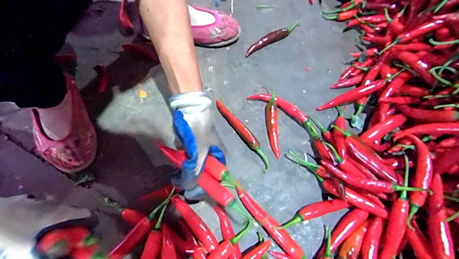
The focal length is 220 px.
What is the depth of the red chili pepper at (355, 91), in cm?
42.2
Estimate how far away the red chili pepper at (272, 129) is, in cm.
41.3
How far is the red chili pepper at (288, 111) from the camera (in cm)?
42.7
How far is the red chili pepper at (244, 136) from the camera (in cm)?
40.8
